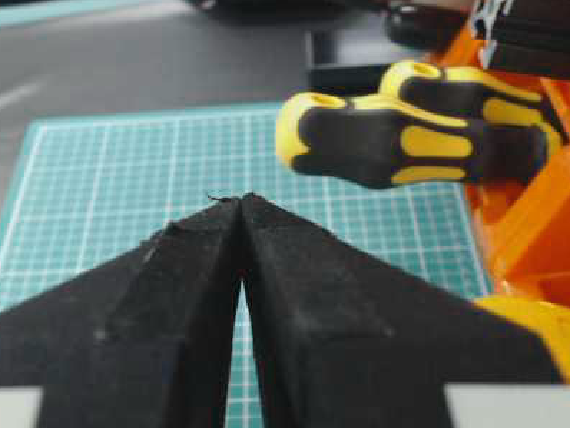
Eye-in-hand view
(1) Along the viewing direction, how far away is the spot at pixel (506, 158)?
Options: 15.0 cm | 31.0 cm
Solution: 31.0 cm
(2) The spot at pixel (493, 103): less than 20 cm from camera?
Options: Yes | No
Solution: No
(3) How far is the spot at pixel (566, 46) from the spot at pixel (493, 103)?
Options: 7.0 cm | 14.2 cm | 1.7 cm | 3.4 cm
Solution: 14.2 cm
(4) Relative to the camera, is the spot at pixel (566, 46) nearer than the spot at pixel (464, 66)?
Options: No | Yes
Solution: Yes
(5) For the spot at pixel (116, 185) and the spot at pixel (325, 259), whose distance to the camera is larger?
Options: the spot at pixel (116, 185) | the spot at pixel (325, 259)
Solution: the spot at pixel (116, 185)
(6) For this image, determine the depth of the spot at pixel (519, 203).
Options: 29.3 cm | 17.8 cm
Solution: 29.3 cm
